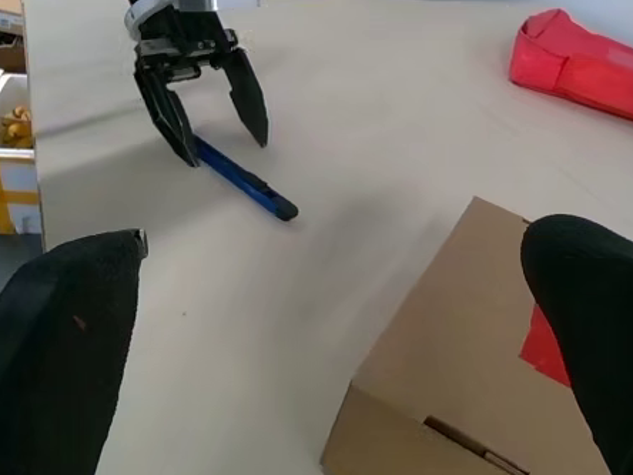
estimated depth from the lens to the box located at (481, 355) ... 9 in.
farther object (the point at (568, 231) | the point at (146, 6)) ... The point at (146, 6).
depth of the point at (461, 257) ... 10 in.
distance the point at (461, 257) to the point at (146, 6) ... 10 in.
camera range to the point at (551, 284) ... 4 in.
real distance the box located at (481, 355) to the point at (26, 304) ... 7 in.
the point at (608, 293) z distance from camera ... 3 in.
